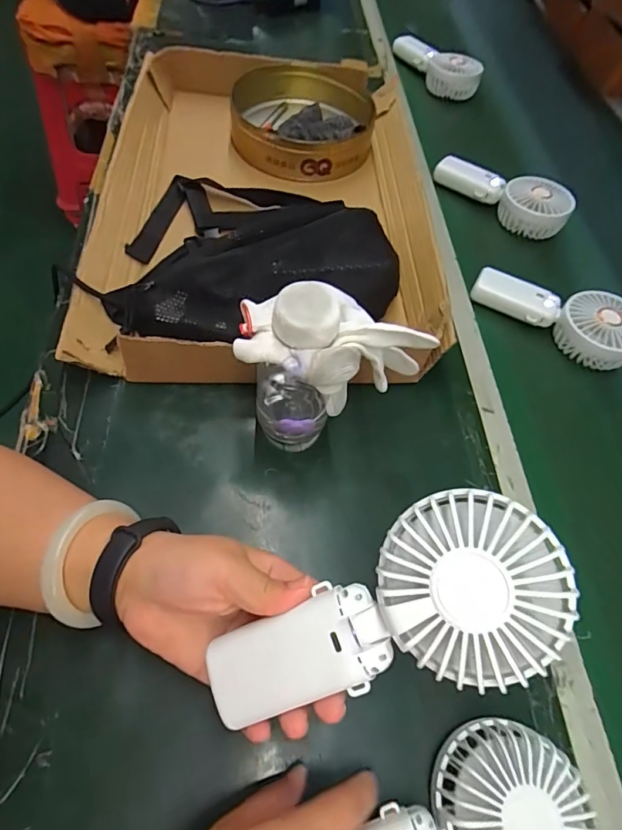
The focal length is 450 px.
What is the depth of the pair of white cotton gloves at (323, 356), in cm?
32.0
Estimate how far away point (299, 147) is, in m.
0.595
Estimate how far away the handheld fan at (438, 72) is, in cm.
79.0
